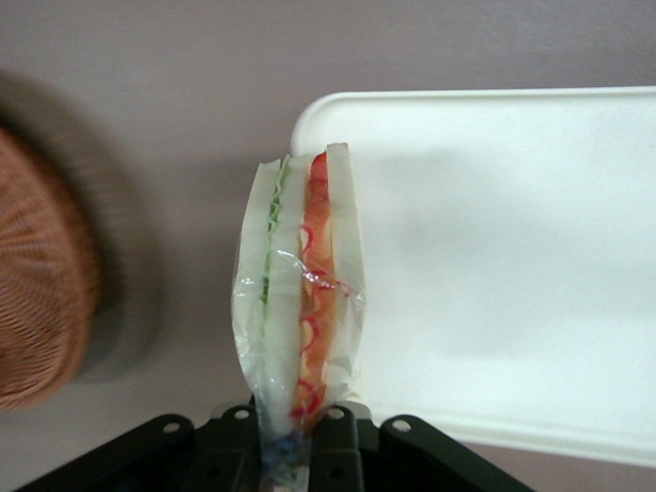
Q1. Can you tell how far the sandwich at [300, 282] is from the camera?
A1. The image puts the sandwich at [300, 282] at a depth of 12.3 cm.

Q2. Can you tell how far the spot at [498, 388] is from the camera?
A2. The image puts the spot at [498, 388] at a depth of 31.0 cm.

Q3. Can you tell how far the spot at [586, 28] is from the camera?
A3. The image puts the spot at [586, 28] at a depth of 21.8 cm.

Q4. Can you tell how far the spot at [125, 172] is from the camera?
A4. The image puts the spot at [125, 172] at a depth of 30.9 cm.

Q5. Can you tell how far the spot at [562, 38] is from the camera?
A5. The image puts the spot at [562, 38] at a depth of 22.2 cm.

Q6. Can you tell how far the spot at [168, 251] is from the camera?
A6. The image puts the spot at [168, 251] at a depth of 32.8 cm.

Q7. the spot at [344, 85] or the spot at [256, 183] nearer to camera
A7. Comparing the spot at [344, 85] with the spot at [256, 183], the nearer to the camera is the spot at [256, 183].

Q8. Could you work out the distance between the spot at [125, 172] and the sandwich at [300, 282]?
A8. The spot at [125, 172] and the sandwich at [300, 282] sit about 25.0 cm from each other.

